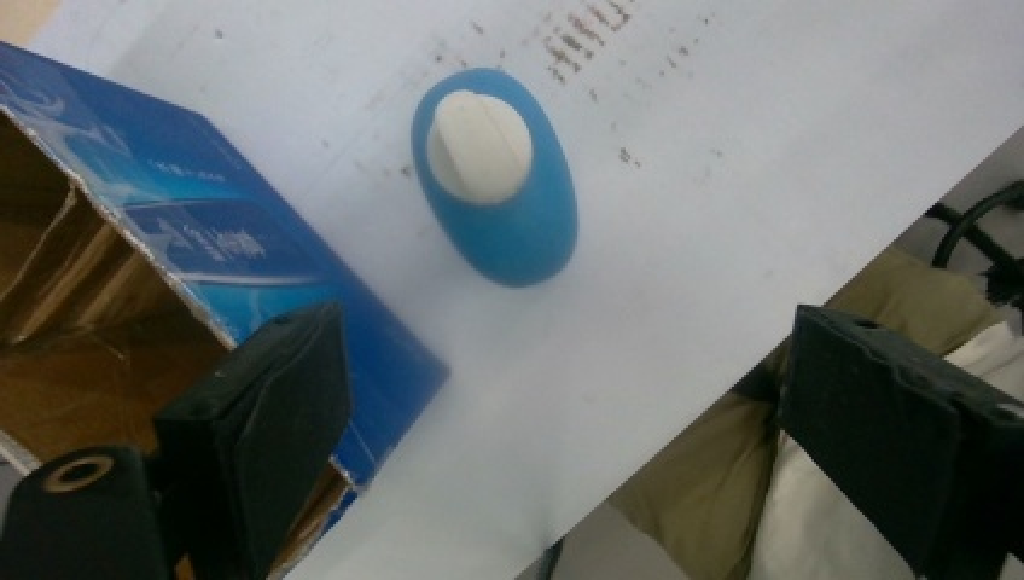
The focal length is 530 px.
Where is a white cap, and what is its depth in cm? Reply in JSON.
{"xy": [479, 146], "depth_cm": 15.6}
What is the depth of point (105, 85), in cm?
26.8
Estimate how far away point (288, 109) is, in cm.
35.2
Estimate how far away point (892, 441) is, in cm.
7.2
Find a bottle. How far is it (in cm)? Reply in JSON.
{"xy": [498, 201], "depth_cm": 16.8}
